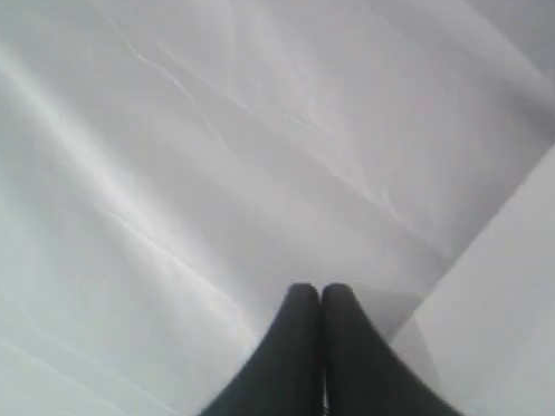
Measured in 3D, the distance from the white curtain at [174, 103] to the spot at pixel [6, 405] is fifty-four centimetres.
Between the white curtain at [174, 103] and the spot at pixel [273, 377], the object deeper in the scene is the white curtain at [174, 103].
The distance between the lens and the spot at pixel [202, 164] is eighty centimetres.
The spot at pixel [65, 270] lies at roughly eighty-three centimetres from the camera.
